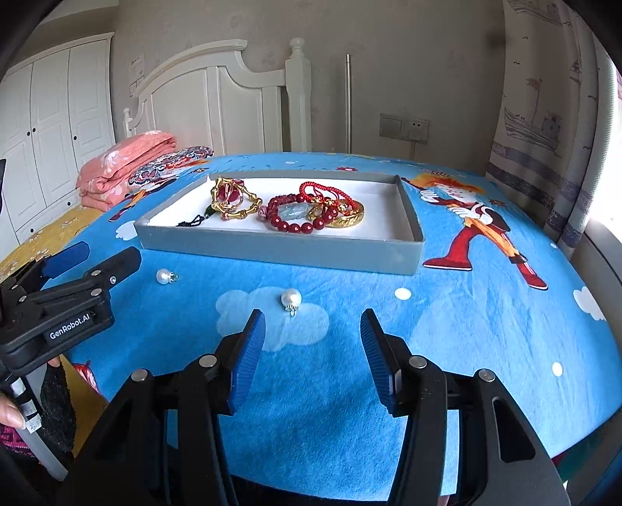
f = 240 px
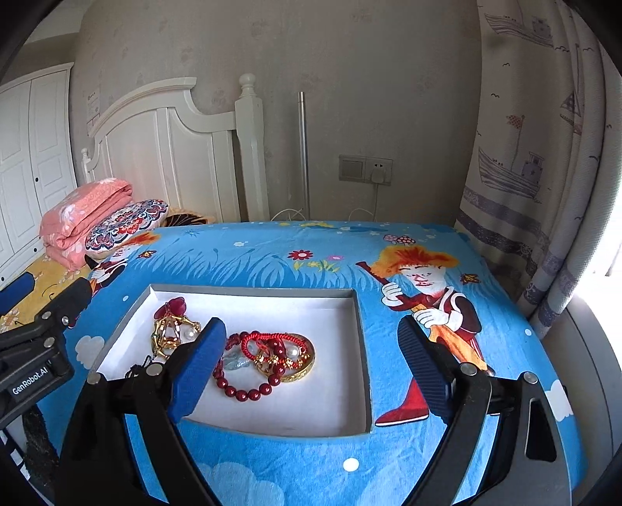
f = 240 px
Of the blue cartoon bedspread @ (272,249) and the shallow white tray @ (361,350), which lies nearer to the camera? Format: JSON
{"answer": "shallow white tray"}
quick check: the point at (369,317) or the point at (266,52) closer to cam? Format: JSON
{"answer": "point at (369,317)"}
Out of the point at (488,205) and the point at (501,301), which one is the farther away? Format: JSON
{"answer": "point at (488,205)"}
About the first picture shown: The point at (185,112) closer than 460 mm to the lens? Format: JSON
{"answer": false}
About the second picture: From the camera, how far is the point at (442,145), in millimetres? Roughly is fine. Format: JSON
{"answer_mm": 627}
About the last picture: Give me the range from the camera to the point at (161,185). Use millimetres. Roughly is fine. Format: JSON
{"answer_mm": 944}
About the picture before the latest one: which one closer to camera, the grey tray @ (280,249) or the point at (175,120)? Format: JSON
{"answer": "grey tray @ (280,249)"}
